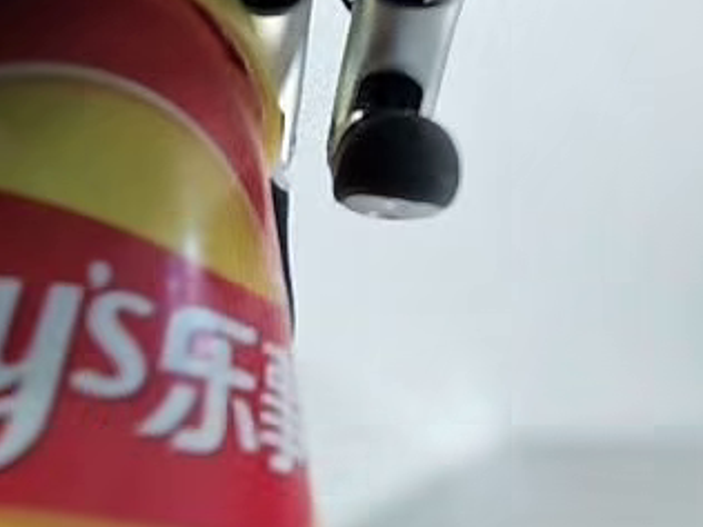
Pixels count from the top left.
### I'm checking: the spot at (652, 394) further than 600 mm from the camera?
yes

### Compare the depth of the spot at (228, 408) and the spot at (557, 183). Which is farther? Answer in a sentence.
That would be the spot at (557, 183).

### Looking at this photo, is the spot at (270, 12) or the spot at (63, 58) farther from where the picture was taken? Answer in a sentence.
The spot at (270, 12) is more distant.

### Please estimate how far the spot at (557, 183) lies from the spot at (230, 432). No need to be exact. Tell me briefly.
Looks like 724 mm.

